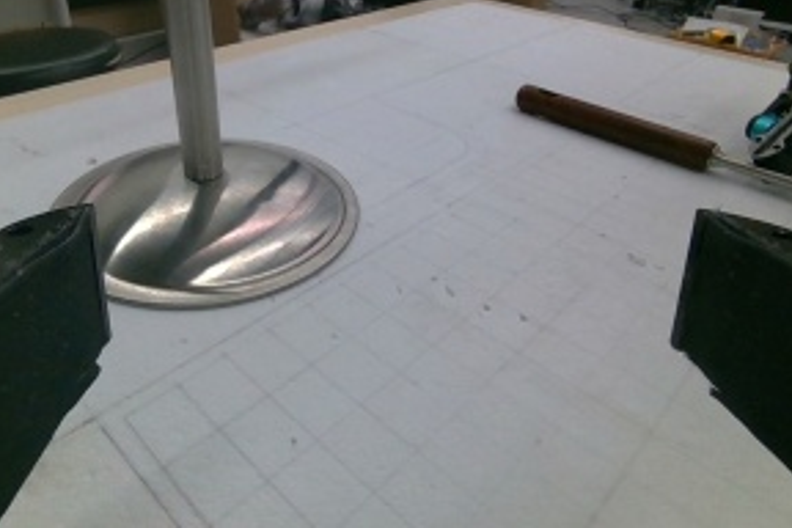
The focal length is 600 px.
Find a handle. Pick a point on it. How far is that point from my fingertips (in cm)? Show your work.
Where the fingertips would meet: at (381, 237), depth ≈ 11.4 cm
Handle: at (658, 141), depth ≈ 35.8 cm
Ahead = object depth - fingertip depth = 35.8 - 11.4 = 24.4 cm
Right of the fingertips ≈ 18.8 cm
Down from the fingertips ≈ -4.2 cm
Distance = √(ahead² + right² + down²) = √(24.4² + 18.8² + (-4.2)²) = 31.1 cm
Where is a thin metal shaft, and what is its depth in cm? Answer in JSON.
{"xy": [191, 105], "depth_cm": 26.7}
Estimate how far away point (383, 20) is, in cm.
63.4
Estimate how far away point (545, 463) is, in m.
0.18
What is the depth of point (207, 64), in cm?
25.9
